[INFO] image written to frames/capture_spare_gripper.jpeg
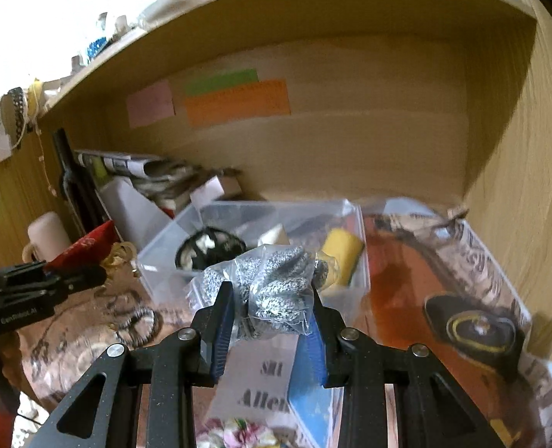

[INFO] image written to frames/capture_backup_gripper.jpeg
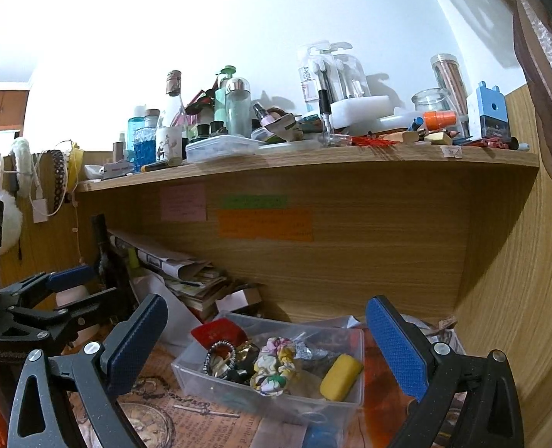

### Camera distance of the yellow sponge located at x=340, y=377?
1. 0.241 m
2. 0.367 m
1.

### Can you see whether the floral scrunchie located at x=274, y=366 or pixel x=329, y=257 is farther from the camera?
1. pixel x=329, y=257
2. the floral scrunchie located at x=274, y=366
1.

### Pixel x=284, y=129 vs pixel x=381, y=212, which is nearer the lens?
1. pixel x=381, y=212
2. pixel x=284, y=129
2.

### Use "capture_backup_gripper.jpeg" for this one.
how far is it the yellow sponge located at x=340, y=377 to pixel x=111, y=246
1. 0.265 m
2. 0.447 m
2.

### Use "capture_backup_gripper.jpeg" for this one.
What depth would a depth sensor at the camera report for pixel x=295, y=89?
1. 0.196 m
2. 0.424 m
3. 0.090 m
2.

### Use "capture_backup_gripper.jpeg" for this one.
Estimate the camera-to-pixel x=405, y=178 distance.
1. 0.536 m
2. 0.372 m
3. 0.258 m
2.

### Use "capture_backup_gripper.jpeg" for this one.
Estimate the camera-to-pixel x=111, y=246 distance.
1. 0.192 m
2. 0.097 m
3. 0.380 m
3.

